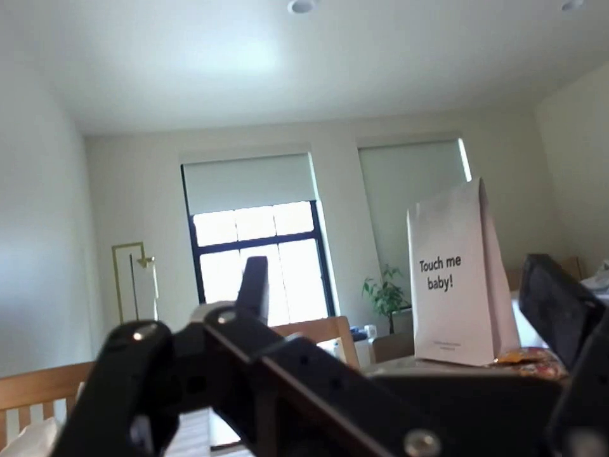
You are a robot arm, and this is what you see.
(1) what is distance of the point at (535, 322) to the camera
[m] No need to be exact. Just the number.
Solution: 0.15
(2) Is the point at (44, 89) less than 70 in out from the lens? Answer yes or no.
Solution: no
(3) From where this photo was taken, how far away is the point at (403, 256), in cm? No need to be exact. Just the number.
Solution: 460
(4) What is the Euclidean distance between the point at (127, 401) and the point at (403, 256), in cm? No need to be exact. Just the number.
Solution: 464
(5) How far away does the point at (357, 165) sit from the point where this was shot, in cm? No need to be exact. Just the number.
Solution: 462
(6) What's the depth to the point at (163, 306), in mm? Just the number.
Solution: 4024
